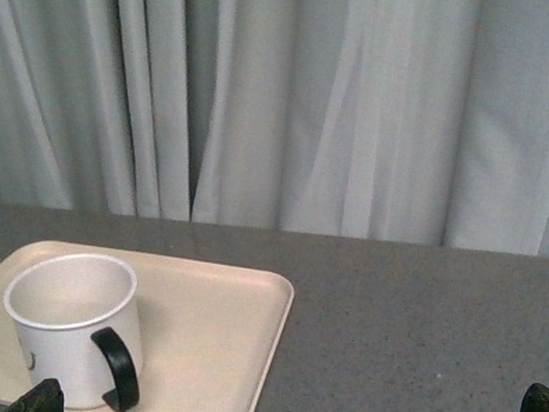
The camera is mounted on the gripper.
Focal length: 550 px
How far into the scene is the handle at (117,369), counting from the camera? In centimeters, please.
Roughly 36.8 cm.
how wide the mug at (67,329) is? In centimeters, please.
Looks like 8.4 cm.
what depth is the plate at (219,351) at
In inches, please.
About 18.8 in from the camera.
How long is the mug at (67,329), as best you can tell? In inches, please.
I'd guess 4.7 in.
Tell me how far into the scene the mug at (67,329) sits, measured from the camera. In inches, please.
I'd say 14.8 in.
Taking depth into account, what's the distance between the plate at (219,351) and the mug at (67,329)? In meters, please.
About 0.145 m, straight-line.
